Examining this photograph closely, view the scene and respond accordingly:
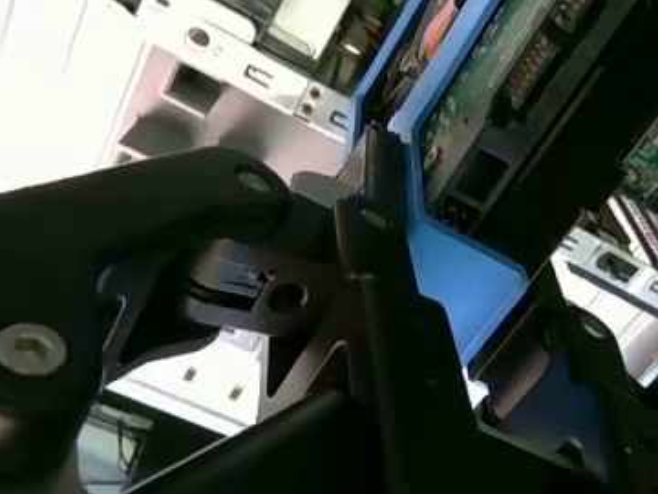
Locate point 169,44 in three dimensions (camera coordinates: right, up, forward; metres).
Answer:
(-0.061, 0.078, 0.285)

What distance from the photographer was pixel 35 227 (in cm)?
8.4

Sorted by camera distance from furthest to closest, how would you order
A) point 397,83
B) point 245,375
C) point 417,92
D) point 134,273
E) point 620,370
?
point 245,375, point 397,83, point 417,92, point 620,370, point 134,273

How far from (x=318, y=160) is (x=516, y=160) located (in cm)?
35.7

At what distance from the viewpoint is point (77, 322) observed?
0.07 metres

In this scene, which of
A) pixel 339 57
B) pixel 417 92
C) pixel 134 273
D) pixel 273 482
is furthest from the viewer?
pixel 339 57

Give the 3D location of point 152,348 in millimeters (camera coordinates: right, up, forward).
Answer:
(-24, -14, 103)

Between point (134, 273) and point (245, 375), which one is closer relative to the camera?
point (134, 273)

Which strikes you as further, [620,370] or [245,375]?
[245,375]

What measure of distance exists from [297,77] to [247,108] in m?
0.19

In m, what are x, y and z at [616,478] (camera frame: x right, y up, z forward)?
(0.035, -0.028, 0.085)

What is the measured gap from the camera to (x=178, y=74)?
1.401 feet

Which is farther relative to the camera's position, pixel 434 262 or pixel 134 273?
pixel 434 262

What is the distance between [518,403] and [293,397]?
4.3 centimetres

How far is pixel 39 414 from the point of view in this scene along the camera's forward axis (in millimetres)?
66

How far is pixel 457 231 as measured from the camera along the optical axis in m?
0.14

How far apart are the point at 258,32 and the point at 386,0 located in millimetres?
157

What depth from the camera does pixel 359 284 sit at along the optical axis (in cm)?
9.5

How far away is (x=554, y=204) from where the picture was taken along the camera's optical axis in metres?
0.13

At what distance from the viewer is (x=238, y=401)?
1.979 feet

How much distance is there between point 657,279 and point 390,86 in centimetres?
17.7

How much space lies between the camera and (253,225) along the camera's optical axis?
106 mm
